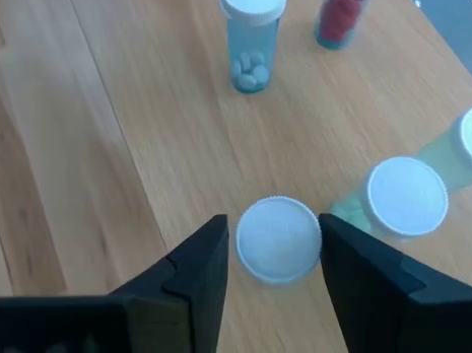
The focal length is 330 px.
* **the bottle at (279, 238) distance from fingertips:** 15 millimetres.
